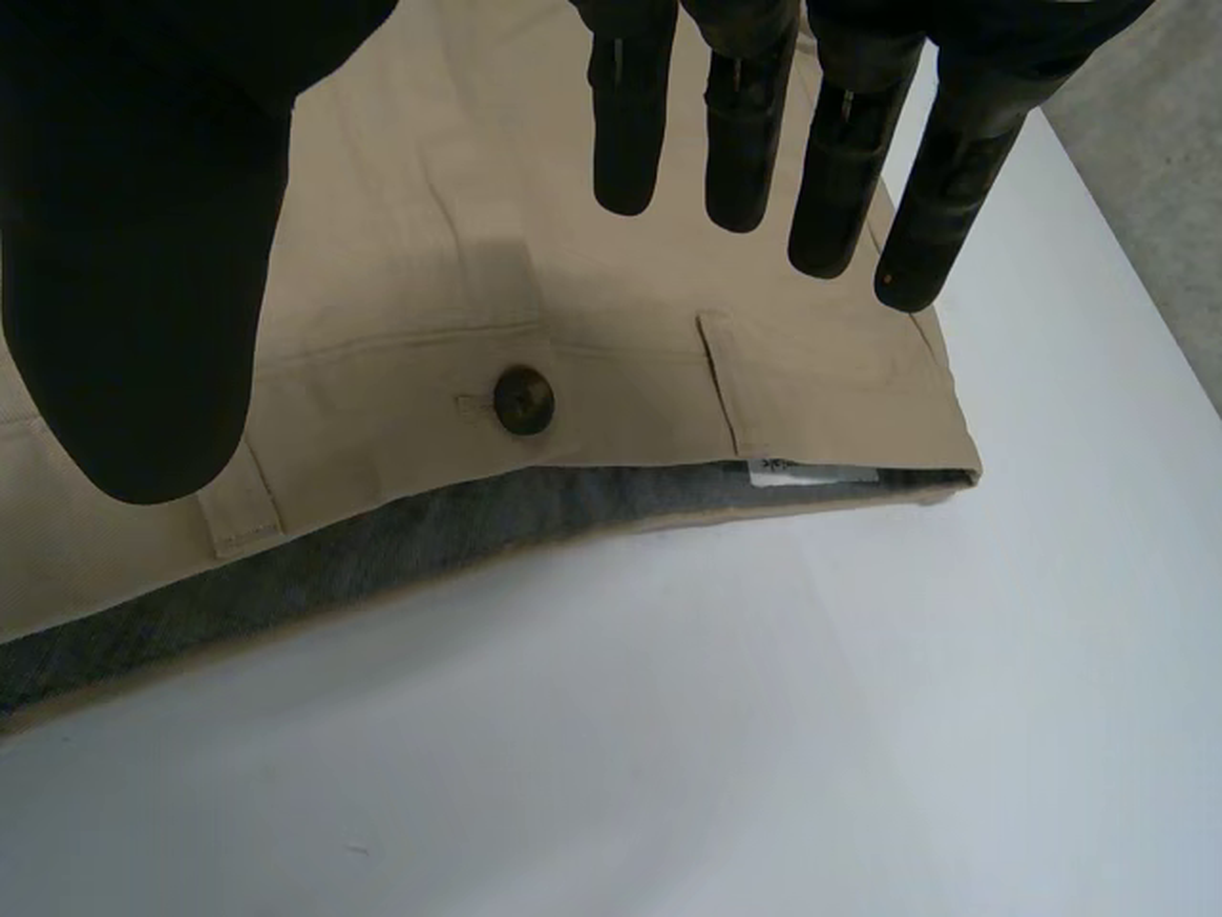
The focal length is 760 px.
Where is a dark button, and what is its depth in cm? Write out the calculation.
Pixel: (524, 400)
Edge pixels: (524, 367), (524, 434)
Apparent span = 434 - 367 = 67 px
Physical span: about 1.8 cm
Distance = focal length * physical span / apparent span = 760 * 1.8 / 67 = 20.4 cm
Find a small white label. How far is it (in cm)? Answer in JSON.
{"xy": [770, 472], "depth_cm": 26.5}
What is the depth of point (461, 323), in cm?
19.9
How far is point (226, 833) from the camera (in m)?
0.14
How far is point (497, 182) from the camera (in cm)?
23.2
